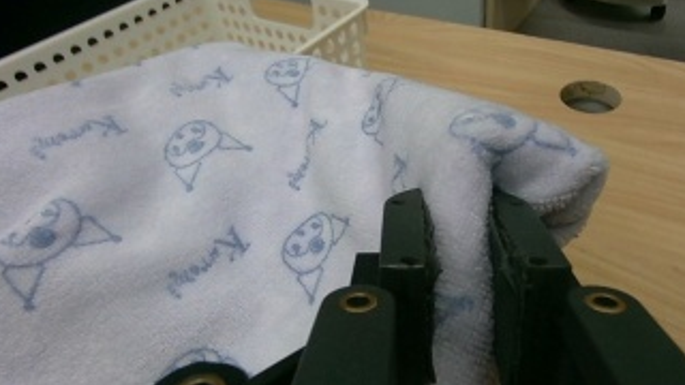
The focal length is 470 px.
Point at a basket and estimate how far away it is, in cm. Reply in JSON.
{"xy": [200, 9], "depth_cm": 45.6}
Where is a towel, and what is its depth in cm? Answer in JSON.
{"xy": [178, 182], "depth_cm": 15.2}
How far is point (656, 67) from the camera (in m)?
0.41
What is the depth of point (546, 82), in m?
0.41
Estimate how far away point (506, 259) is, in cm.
8.0
